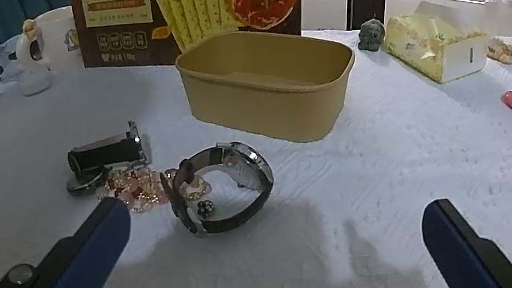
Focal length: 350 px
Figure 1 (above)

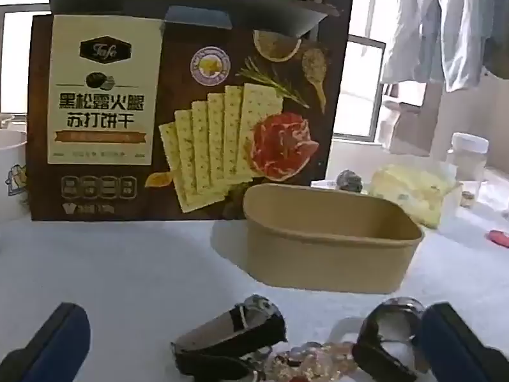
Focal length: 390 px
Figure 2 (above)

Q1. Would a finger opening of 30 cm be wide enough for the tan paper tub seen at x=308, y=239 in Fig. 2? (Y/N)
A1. Y

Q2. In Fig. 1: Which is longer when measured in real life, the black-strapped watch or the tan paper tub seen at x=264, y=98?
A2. tan paper tub

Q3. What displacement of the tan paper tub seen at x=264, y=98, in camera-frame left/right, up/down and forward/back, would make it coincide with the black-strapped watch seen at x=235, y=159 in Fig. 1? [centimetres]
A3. 1.8 left, 4.2 down and 4.7 back

